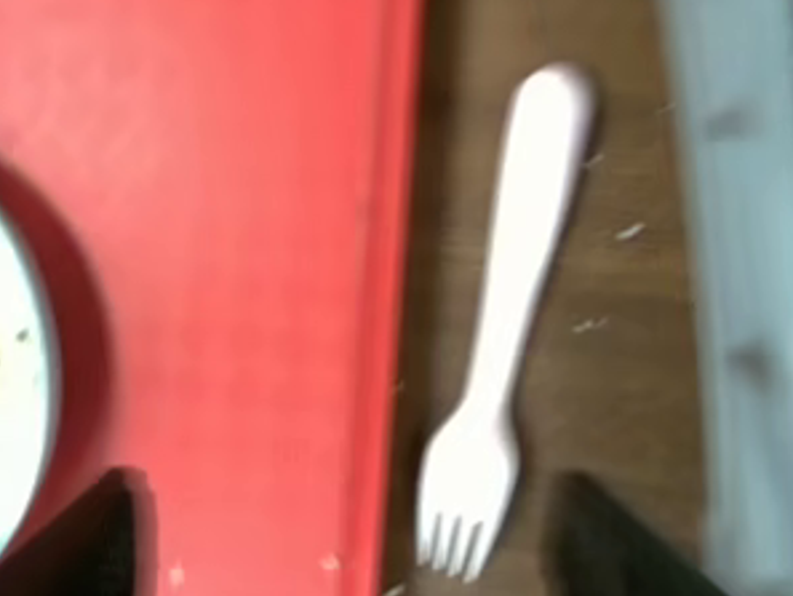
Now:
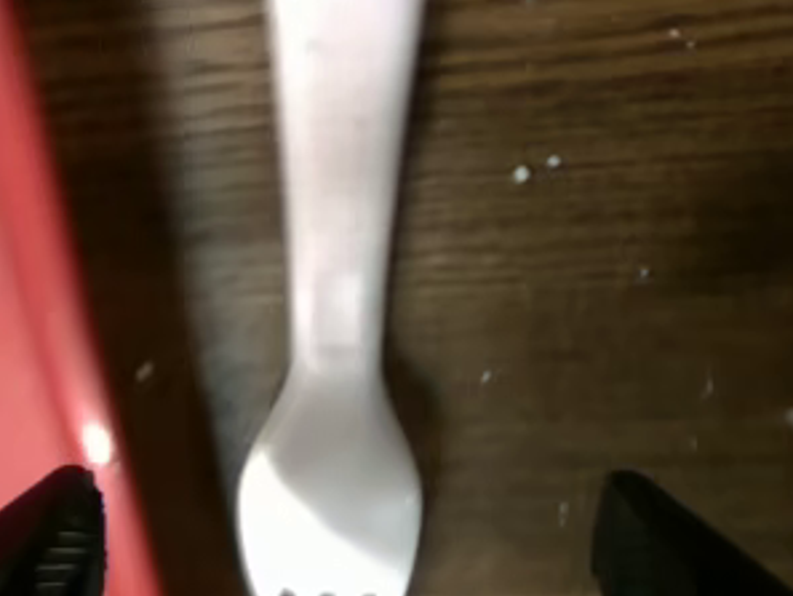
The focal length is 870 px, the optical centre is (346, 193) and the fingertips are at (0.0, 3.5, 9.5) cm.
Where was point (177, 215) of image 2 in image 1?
[434, 319]
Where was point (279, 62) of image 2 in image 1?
[488, 263]
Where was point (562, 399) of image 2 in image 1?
[589, 444]
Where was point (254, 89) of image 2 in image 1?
[475, 272]
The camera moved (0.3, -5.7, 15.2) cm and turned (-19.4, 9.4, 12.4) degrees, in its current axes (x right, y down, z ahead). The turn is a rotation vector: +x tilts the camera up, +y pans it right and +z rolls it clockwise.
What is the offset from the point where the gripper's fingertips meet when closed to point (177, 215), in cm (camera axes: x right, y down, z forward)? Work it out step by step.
Match in image 1: (434, 319)
Lens distortion: small
Without the rotation = (434, 319) rotated by (19.4, -9.4, -12.4) degrees = (284, 17)
Disparity in y = 17 − 215 = -198 px
Pixels from centre = 17 − 193 = -176 px
Depth = (focal length × move down − pixels from centre × move ahead) / disparity = (870 × (-5.7) − (-176) × 15.2) / (-198) = (-4959 − (-2675.2)) / (-198) = -2283.8 / (-198) = 11.5 cm
Right of the camera = (x − centre x) × depth / focal length = (177 − 346) × 11.5 / 870 = -2.2 cm
Down from the camera = (y − centre y) × depth / focal length = (215 − 193) × 11.5 / 870 = 0.3 cm
From the fingertips = (right, down, depth) − fingertips = (-2.2, 0.3, 11.5) − (0.0, 3.5, 9.5) = (-2.2, -3.2, 2.0) cm
Between the fingers? no
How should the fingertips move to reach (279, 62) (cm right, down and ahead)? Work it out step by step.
Match in image 1: (488, 263)
Lens distortion: small
Without the rotation = (488, 263) rotated by (19.4, -9.4, -12.4) degrees = (325, -52)
Disparity in y = -52 − 62 = -114 px
Pixels from centre = -52 − 193 = -245 px
Depth = (focal length × move down − pixels from centre × move ahead) / disparity = (870 × (-5.7) − (-245) × 15.2) / (-114) = (-4959 − (-3724)) / (-114) = -1235 / (-114) = 10.8 cm
Right of the camera = (x − centre x) × depth / focal length = (279 − 346) × 10.8 / 870 = -0.8 cm
Down from the camera = (y − centre y) × depth / focal length = (62 − 193) × 10.8 / 870 = -1.6 cm
From the fingertips = (right, down, depth) − fingertips = (-0.8, -1.6, 10.8) − (0.0, 3.5, 9.5) = (-0.8, -5.1, 1.3) cm
Between the fingers? no
